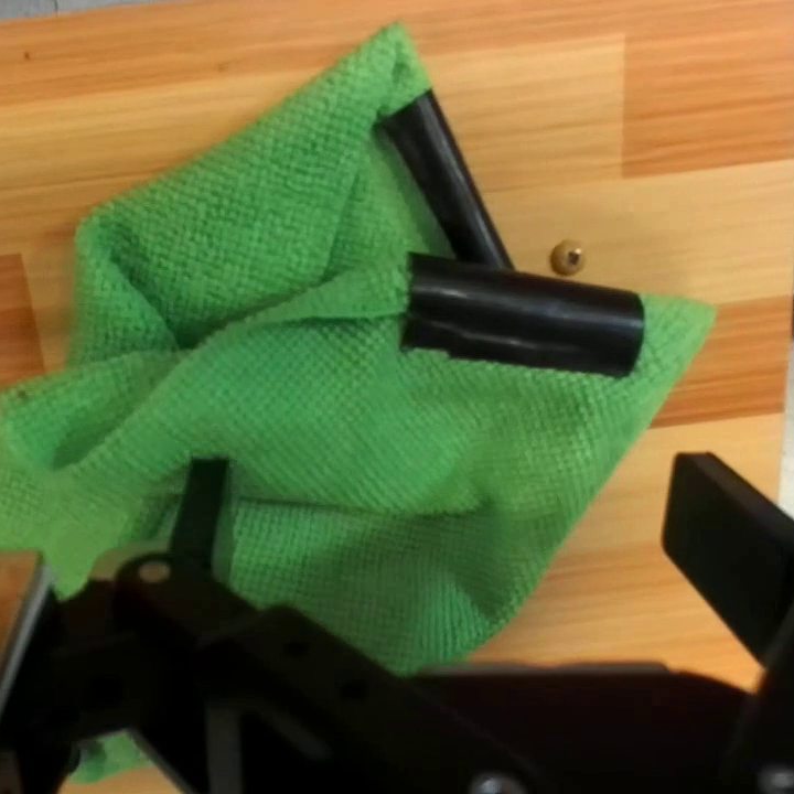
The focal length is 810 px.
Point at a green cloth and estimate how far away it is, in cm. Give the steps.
Location: (427, 461)
Edge pixels: (78, 315), (510, 617)
Apparent size = √((510 - 78)² + (617 - 315)²) = 527 px
Real size ≈ 12.0 cm
Depth = focal length × real size / apparent size = 810 × 12.0 / 527 = 18.4 cm
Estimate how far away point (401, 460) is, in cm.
18.3
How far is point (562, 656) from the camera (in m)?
0.231
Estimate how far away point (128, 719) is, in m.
0.115
